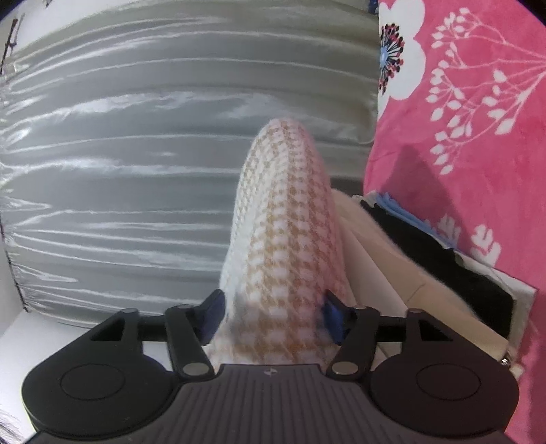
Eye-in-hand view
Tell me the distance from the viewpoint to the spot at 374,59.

~35 inches

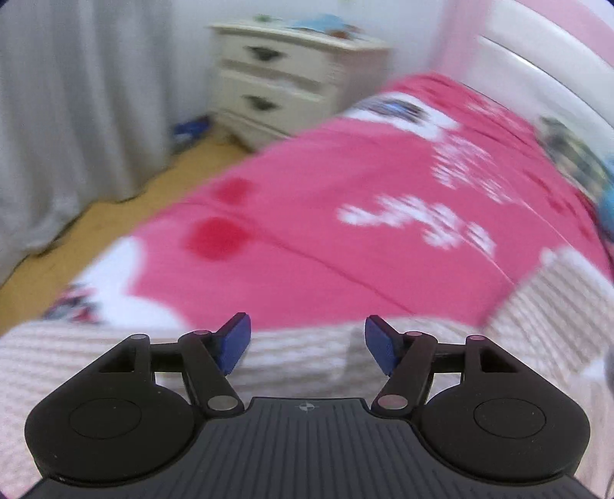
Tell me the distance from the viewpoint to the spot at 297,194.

~10 inches

